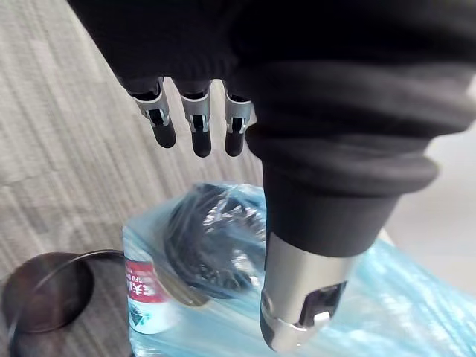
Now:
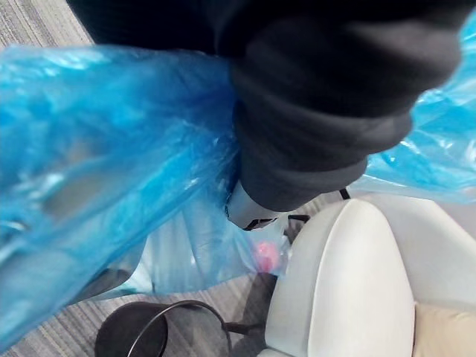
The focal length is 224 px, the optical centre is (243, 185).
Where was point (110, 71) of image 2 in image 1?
out of view
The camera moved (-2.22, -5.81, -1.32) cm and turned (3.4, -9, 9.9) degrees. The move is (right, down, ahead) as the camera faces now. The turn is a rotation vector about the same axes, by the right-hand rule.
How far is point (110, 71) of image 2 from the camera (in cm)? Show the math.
In image 1: out of view, so can't triangulate
Estimated depth: about 6.6 cm
